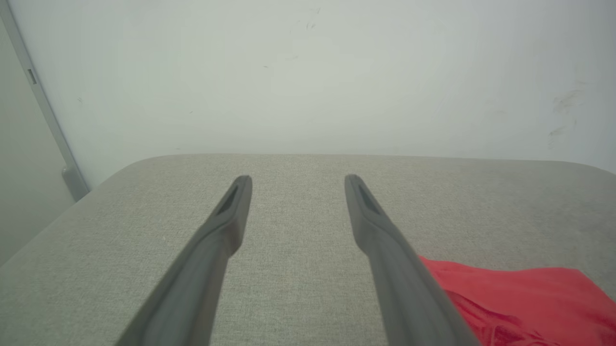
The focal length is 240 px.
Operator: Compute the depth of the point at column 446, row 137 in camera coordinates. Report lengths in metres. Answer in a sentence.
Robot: The point at column 446, row 137 is at a depth of 0.681 m.
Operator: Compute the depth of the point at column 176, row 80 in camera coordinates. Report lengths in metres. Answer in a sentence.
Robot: The point at column 176, row 80 is at a depth of 0.604 m.
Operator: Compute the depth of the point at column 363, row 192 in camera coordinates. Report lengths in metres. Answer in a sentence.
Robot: The point at column 363, row 192 is at a depth of 0.093 m.
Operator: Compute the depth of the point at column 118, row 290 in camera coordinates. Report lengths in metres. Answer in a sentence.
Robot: The point at column 118, row 290 is at a depth of 0.231 m.
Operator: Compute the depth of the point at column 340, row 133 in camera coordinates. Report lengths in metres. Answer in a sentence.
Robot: The point at column 340, row 133 is at a depth of 0.671 m.
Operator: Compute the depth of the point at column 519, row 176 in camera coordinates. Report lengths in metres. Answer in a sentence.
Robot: The point at column 519, row 176 is at a depth of 0.437 m.
